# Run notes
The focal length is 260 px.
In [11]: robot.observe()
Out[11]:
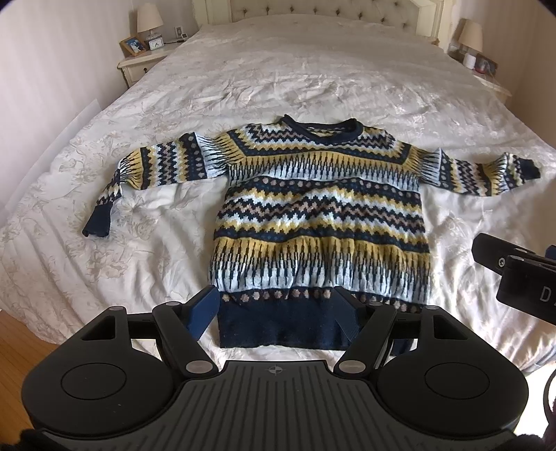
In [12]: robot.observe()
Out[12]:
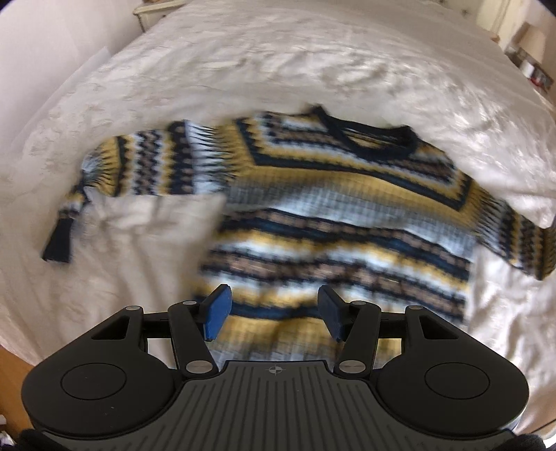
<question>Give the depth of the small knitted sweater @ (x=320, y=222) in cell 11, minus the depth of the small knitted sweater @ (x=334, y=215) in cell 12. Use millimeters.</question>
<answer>75</answer>
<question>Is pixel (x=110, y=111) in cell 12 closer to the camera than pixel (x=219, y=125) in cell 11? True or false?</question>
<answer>True</answer>
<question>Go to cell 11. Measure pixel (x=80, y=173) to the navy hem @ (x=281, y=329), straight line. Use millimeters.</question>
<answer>579</answer>
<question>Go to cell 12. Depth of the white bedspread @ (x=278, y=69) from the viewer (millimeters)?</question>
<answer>471</answer>
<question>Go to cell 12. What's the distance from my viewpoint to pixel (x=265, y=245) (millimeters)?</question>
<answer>305</answer>
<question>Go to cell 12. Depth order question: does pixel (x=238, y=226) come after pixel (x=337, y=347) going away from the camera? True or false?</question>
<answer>True</answer>
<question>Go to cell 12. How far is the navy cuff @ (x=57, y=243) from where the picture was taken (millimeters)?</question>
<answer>277</answer>
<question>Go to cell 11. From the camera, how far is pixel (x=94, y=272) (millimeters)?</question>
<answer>352</answer>
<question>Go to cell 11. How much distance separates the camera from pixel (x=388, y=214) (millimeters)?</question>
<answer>415</answer>
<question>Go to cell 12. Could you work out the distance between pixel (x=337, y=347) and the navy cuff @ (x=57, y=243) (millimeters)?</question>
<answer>400</answer>
